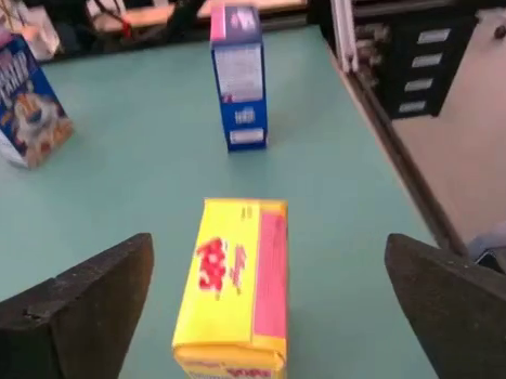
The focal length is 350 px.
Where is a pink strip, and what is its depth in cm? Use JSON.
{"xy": [271, 282], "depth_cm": 14.0}
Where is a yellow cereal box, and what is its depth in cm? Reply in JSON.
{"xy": [230, 335], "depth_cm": 12.7}
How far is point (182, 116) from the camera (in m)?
0.415
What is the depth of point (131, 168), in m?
0.367
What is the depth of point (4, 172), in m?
0.381
